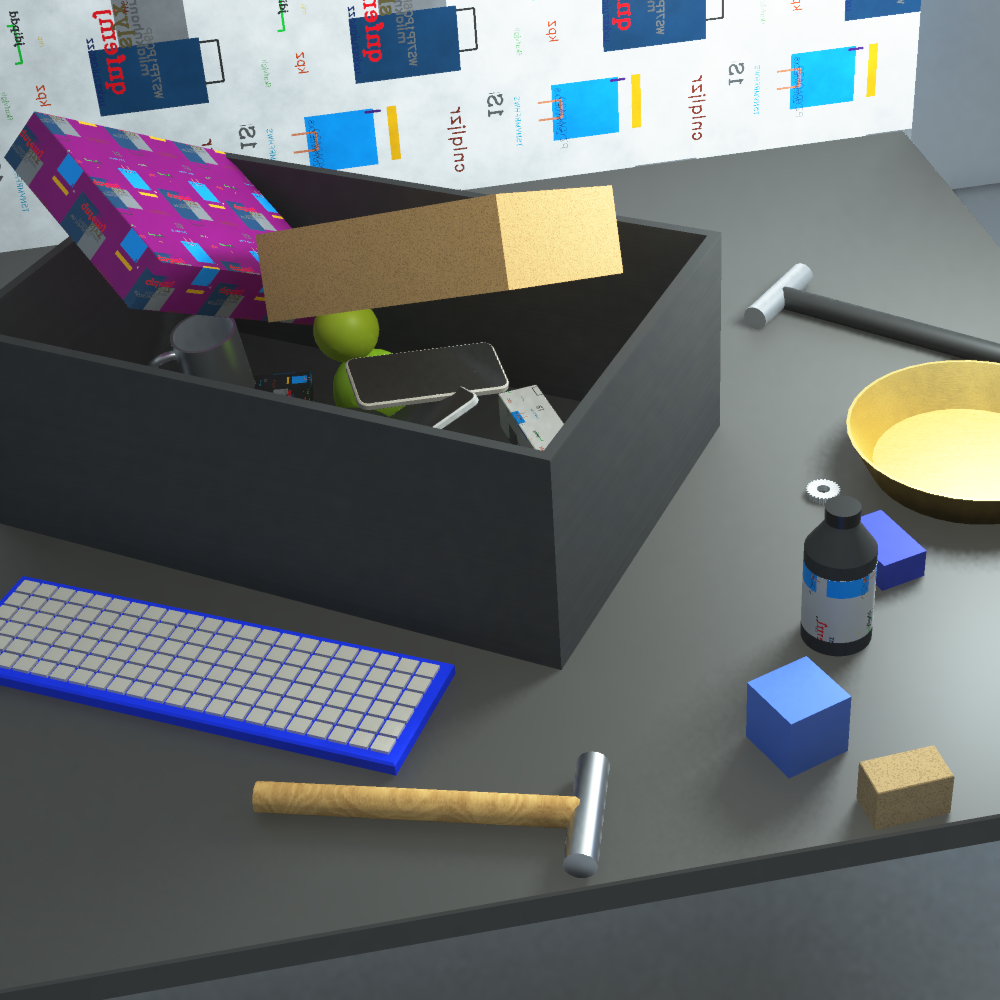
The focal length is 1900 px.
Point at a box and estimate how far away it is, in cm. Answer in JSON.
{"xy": [905, 787], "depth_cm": 144.0}
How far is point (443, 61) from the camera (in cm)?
227.6
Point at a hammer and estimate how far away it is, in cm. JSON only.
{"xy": [463, 807], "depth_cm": 147.7}
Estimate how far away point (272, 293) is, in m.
1.75
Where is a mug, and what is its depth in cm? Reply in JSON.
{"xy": [209, 350], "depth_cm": 189.6}
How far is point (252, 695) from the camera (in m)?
1.60
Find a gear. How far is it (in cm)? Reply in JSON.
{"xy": [822, 486], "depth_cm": 181.7}
